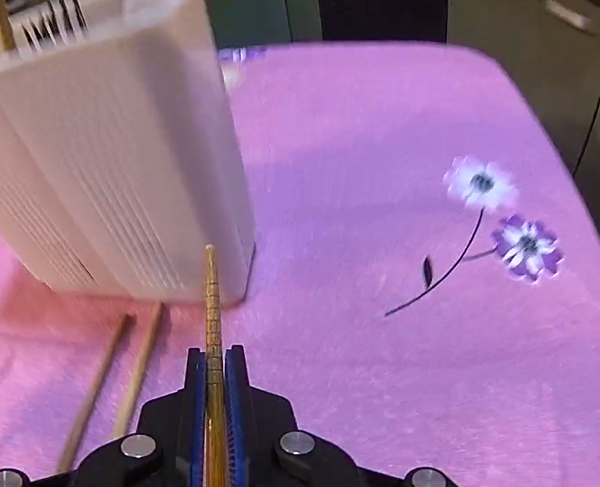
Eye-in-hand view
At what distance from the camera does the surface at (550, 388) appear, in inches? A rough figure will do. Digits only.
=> 7
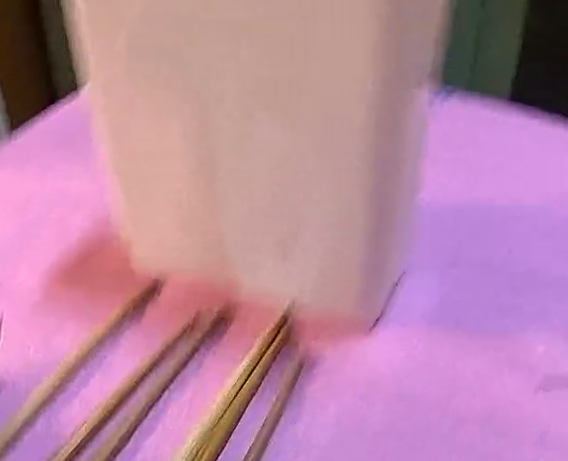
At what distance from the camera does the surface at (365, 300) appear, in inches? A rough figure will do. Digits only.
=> 9
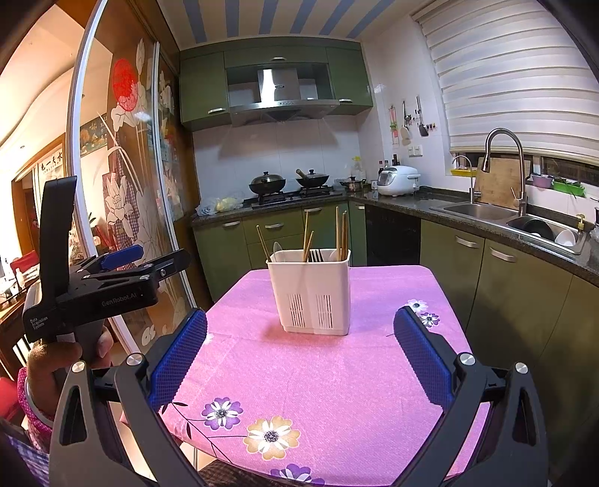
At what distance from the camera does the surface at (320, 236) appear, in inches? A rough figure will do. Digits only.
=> 75
